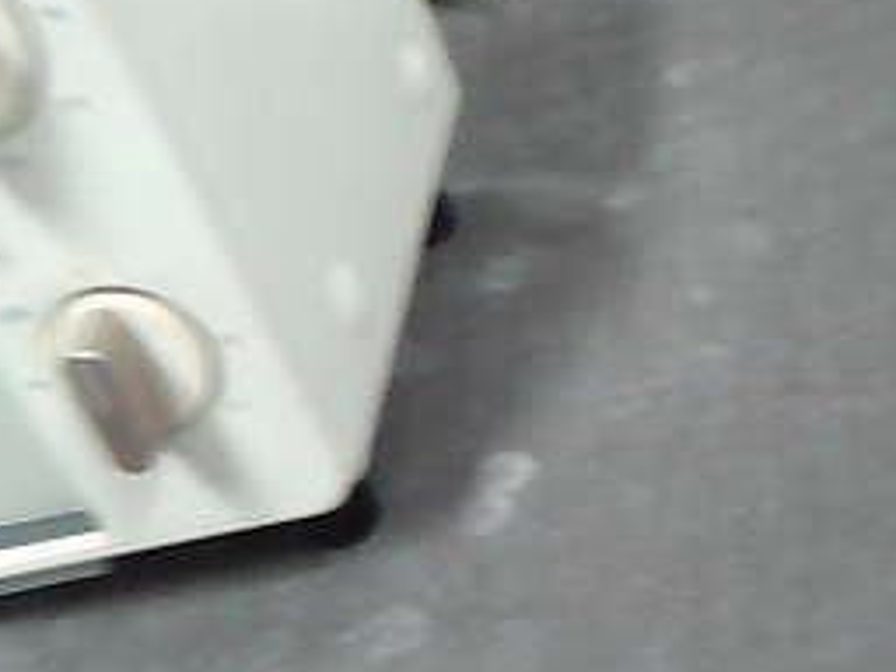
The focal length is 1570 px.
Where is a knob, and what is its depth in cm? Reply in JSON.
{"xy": [134, 355], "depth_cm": 32.9}
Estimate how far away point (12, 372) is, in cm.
34.4
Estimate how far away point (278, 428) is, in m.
0.35
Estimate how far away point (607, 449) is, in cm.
39.0
